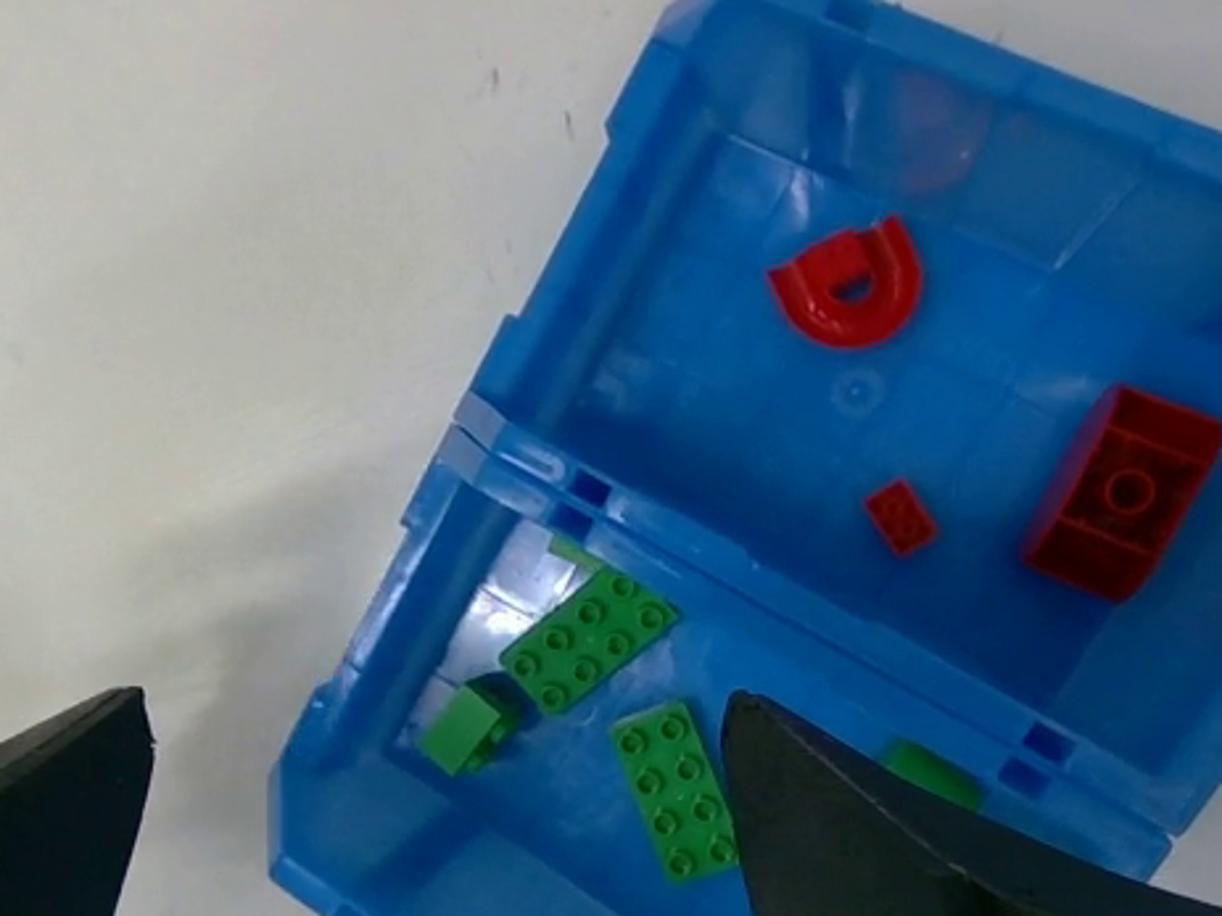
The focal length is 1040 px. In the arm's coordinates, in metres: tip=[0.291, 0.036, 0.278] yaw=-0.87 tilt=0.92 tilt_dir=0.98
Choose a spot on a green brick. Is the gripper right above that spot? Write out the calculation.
Green brick: pixel (481, 716)
Going straight down, the gripper lands at: (689, 634)
Error right in the image: about -0.071 m
Error up in the image: about -0.030 m
Image right, in the arm's axes = (cos(yaw), sin(yaw)) = (cos(-0.87), sin(-0.87)) = (0.645, -0.764)
Image up, in the arm's axes = (-sin(yaw), cos(yaw)) = (0.764, 0.645)
Move = error right * image right + error up * image up = -0.071 * (0.645, -0.764) + (-0.030) * (0.764, 0.645) = (-0.069, 0.035) m
New position = tip + move = (0.291, 0.036) + (-0.069, 0.035) = (0.222, 0.071) m
Distance to move = sqrt((-0.069)^2 + 0.035^2) = 0.077 m
Lined up (within 0.02 m)? 0.077 >= 0.02, so no
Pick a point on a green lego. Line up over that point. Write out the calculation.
Green lego: pixel (663, 751)
Going straight down, the gripper lands at: (689, 634)
Error right in the image: about -0.008 m
Error up in the image: about -0.044 m
Image right, in the arm's axes = (cos(yaw), sin(yaw)) = (cos(-0.87), sin(-0.87)) = (0.645, -0.764)
Image up, in the arm's axes = (-sin(yaw), cos(yaw)) = (0.764, 0.645)
Move = error right * image right + error up * image up = -0.008 * (0.645, -0.764) + (-0.044) * (0.764, 0.645) = (-0.039, -0.022) m
New position = tip + move = (0.291, 0.036) + (-0.039, -0.022) = (0.252, 0.014) m
Distance to move = sqrt((-0.039)^2 + (-0.022)^2) = 0.045 m
Lined up before the move (within 0.02 m)? 0.045 >= 0.02, so no
